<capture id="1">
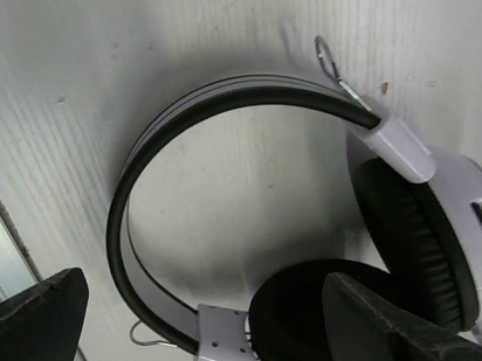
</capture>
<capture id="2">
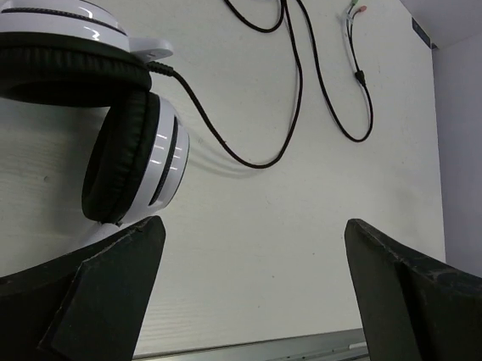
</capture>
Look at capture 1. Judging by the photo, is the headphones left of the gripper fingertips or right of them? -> right
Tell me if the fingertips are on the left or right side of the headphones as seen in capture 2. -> right
